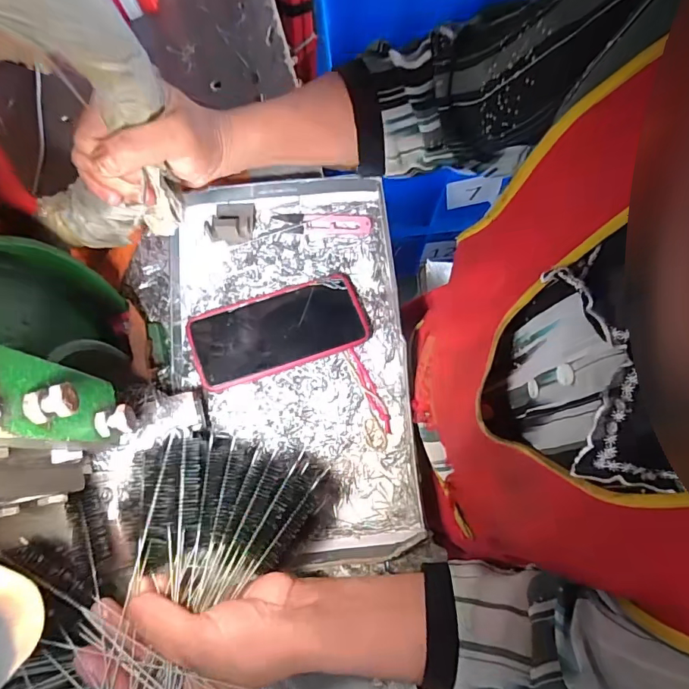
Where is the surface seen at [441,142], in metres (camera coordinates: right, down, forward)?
(0.078, -0.162, 0.379)

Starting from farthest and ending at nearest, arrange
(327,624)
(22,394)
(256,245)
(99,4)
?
1. (256,245)
2. (327,624)
3. (99,4)
4. (22,394)

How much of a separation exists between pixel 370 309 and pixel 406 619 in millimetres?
278

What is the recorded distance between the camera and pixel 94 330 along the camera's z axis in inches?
16.28

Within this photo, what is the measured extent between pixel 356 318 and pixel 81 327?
245mm

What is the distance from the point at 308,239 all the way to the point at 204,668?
0.37 meters

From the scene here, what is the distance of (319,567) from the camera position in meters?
0.38

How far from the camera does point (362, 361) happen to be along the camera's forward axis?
1.479 feet

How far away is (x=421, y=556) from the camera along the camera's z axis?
0.40 m

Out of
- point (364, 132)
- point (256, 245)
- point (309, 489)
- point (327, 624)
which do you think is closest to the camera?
point (327, 624)

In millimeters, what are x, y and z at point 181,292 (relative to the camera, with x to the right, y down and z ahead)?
(-163, -52, 466)

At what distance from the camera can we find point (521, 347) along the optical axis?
0.31 m

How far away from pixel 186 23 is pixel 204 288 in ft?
1.08

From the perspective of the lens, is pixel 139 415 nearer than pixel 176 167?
No

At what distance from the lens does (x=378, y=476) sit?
1.377 feet

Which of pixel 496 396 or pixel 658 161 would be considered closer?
pixel 658 161

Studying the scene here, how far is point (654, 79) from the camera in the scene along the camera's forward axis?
19.5 cm

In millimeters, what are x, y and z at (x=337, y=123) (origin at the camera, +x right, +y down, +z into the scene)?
(-5, -169, 361)

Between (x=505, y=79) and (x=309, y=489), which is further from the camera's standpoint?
(x=309, y=489)

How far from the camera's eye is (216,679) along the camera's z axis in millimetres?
259

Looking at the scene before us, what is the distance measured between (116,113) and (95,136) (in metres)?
0.03

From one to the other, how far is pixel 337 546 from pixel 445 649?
122 millimetres

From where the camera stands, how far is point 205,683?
0.26m
